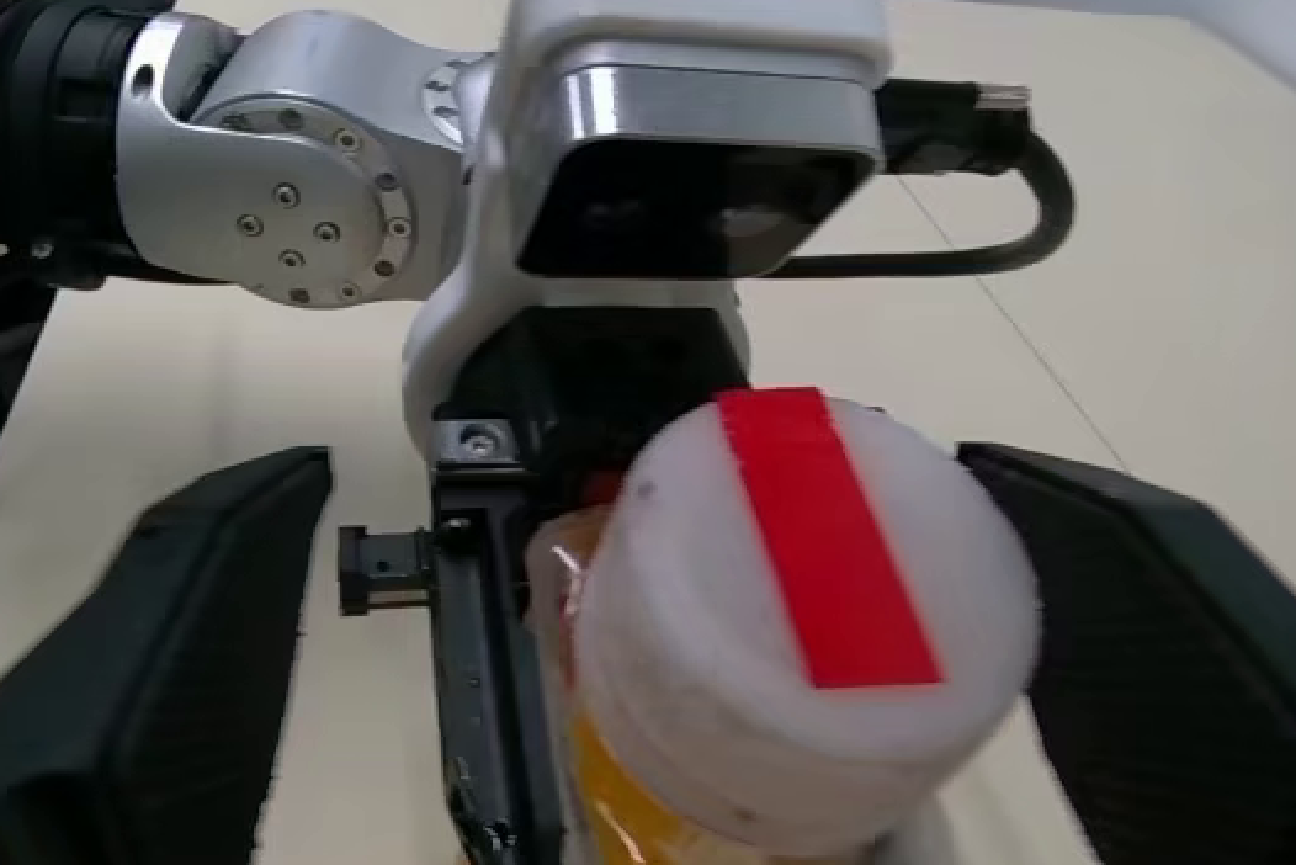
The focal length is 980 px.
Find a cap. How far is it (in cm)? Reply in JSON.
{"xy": [794, 619], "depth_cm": 7.4}
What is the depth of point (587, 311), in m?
0.15
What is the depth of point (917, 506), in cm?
8.2
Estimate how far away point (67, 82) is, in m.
0.21
